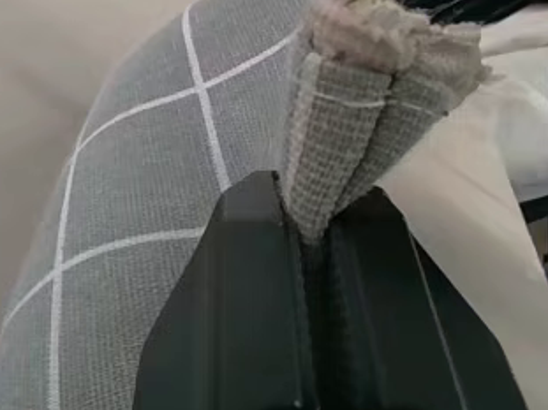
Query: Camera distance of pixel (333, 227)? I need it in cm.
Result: about 7.5 cm
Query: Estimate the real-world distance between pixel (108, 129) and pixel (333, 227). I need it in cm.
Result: about 9.2 cm
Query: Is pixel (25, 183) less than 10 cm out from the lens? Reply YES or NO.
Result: NO
